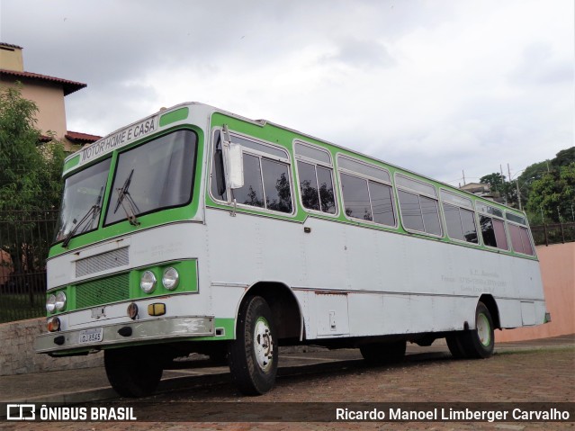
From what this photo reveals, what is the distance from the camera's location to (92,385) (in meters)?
9.17

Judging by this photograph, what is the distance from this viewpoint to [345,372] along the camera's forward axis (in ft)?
37.0

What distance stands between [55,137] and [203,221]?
2664 centimetres

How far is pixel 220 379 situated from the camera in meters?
10.0

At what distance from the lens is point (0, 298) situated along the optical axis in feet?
40.3

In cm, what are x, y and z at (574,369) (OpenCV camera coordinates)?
(436, 233, 1004)

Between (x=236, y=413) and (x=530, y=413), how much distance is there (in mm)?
2678

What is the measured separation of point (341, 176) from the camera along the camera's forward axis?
974cm

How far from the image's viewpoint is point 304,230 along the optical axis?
28.0ft

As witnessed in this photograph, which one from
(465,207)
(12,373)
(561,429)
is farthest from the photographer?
(465,207)

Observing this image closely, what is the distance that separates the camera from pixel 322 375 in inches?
416

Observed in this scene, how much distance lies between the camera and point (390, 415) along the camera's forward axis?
588cm

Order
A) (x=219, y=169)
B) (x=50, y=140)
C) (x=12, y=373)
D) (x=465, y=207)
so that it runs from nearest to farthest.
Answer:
1. (x=219, y=169)
2. (x=12, y=373)
3. (x=465, y=207)
4. (x=50, y=140)

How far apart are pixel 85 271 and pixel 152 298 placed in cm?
128

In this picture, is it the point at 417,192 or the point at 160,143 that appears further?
the point at 417,192

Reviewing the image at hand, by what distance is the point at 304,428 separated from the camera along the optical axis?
17.8 feet

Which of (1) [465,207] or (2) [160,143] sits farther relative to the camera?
(1) [465,207]

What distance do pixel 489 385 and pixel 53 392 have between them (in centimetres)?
535

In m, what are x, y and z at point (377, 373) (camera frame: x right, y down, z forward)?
(1.40, 2.46, 10.27)

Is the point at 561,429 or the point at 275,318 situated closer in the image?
the point at 561,429

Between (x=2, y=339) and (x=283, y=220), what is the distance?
21.2 ft

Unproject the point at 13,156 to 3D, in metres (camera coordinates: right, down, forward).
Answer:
(-7.04, -1.53, 17.05)

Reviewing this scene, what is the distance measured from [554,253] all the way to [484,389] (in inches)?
975
